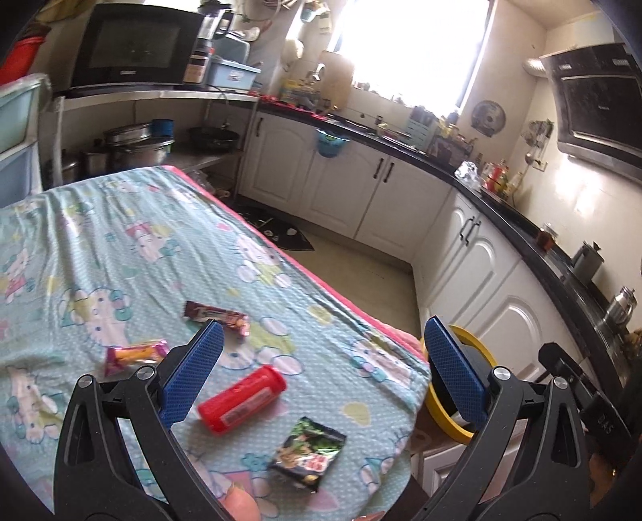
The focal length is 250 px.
Q: If I'm looking through this camera, how far away is point (171, 233)?
a) 36.3 cm b) 71.9 cm c) 142.6 cm
A: a
Q: I want to know how far point (250, 97) is from the camera.
a) 69.7 cm b) 115.4 cm
A: b
Q: I need to know which of point (309, 184) and point (425, 305) is farther from the camera.
a) point (309, 184) b) point (425, 305)
A: a
Q: Point (177, 154) or point (312, 216): which one is farther away from the camera?
a) point (312, 216) b) point (177, 154)
A: a
Q: Need depth of point (166, 163) from the camera.
a) 44.6 cm b) 92.9 cm
A: b
